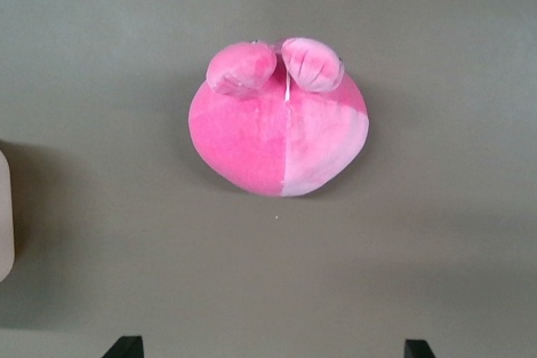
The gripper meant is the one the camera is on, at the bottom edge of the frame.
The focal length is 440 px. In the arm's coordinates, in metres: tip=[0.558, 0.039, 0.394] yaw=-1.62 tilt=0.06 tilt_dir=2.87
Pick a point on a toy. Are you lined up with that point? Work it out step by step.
Toy: at (278, 118)
Spot straight below the gripper: (298, 196)
Gap right in the picture ~ -0.015 m
Gap up in the picture ~ 0.081 m
Picture right, in the arm's axes = (cos(yaw), sin(yaw)) = (cos(-1.62), sin(-1.62)) = (-0.049, -0.999)
Picture up, in the arm's axes = (-sin(yaw), cos(yaw)) = (0.999, -0.049)
Move = gap right * picture right + gap up * picture up = -0.015 * (-0.049, -0.999) + 0.081 * (0.999, -0.049) = (0.082, 0.011) m
Target = tip + move = (0.558, 0.039) + (0.082, 0.011) = (0.640, 0.050) m
Length of the move = sqrt(0.082**2 + 0.011**2) = 0.083 m
Lined up (within 0.02 m)? 0.083 >= 0.02, so no
